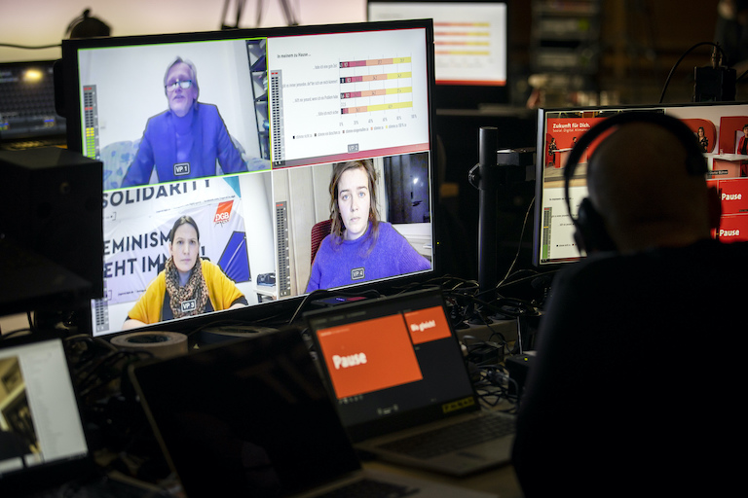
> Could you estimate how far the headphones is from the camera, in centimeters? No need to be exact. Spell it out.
one hundred fifty-one centimetres
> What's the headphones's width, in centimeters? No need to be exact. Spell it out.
sixteen centimetres
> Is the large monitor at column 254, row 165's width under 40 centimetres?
no
